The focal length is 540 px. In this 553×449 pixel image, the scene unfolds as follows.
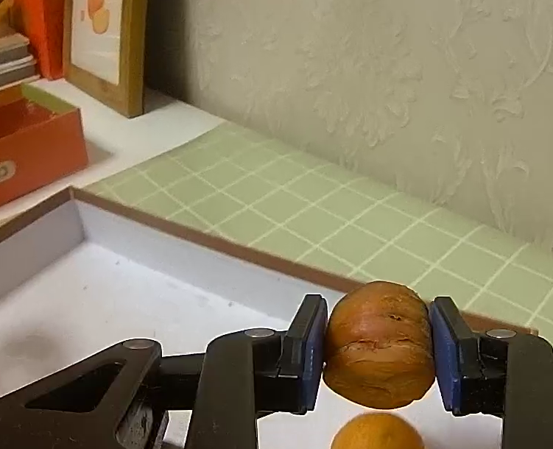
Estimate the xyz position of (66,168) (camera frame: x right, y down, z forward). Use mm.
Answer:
(-209, -50, 516)

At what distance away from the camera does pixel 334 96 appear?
0.505 metres

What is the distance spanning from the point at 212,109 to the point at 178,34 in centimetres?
10.8

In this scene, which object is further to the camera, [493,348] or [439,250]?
[439,250]

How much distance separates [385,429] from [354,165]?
0.335m

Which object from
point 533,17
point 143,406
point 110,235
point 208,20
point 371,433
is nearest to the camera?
point 143,406

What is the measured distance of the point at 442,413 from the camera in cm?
25.6

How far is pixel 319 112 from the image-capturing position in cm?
52.8

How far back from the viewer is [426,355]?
4.63 inches

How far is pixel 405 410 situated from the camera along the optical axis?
0.859 ft

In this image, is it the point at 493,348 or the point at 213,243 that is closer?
the point at 493,348

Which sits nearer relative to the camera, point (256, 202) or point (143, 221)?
point (143, 221)

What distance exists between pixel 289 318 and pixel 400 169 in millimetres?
211

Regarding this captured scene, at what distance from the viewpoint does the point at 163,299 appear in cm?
35.2

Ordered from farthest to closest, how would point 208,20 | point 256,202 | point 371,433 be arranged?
point 208,20, point 256,202, point 371,433

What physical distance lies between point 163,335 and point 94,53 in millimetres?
509

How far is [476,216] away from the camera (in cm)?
43.3

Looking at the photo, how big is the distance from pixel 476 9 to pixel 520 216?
0.164 metres

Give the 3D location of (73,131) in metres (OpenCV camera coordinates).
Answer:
(-0.201, -0.085, 0.507)

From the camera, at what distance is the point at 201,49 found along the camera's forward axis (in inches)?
25.29

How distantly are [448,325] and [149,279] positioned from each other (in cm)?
28.7

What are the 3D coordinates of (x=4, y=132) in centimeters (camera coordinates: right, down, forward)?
(-33.7, -10.2, 60.9)

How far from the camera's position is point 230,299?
0.345m
